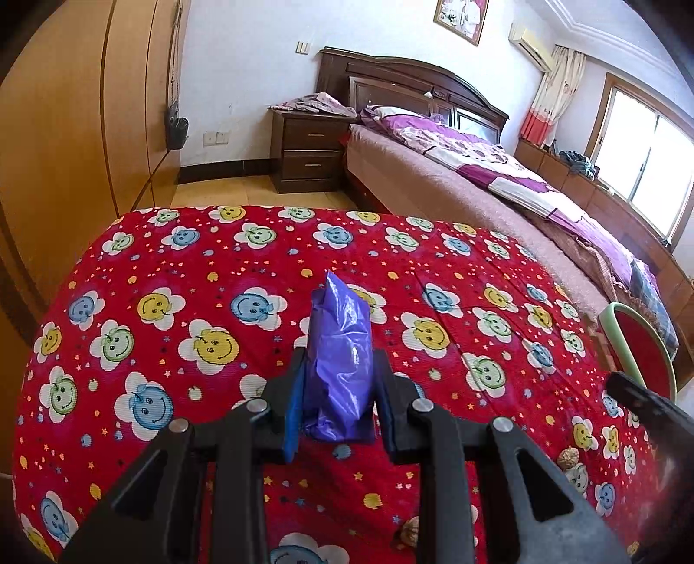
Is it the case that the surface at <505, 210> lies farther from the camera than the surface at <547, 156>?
No
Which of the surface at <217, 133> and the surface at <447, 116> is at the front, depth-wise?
That's the surface at <217, 133>.
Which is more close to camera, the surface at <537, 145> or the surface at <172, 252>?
The nearer one is the surface at <172, 252>.
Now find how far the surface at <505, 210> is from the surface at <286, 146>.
Roughly 1.18 m.
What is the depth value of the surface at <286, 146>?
Its depth is about 1.35 m.
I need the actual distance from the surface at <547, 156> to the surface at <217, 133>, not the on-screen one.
3.32 m
